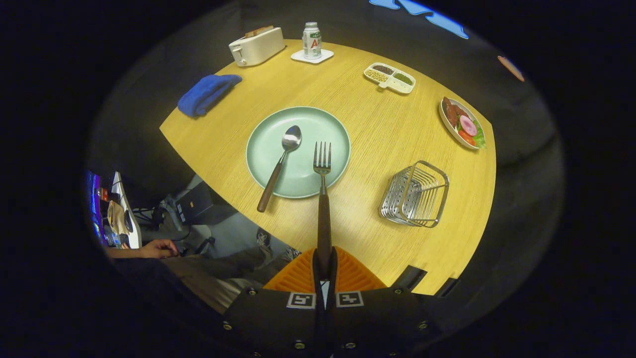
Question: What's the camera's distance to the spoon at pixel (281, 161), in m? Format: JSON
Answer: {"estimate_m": 0.29}

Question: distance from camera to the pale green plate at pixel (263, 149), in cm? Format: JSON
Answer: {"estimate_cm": 32}

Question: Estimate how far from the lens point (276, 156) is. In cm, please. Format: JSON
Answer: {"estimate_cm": 32}

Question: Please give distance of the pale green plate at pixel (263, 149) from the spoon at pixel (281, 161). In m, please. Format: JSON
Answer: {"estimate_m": 0.07}

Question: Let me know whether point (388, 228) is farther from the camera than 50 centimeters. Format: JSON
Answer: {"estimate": false}

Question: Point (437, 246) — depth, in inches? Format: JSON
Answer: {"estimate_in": 11}

